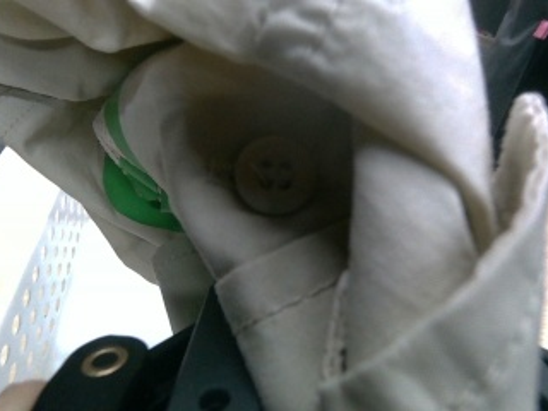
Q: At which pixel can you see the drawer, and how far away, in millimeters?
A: I can't spot any drawer.
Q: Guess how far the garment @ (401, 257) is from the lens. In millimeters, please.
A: 57 mm
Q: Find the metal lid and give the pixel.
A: This photo doesn't show any metal lid.
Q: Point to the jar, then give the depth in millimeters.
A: I can't tell, because I don't see any jar.
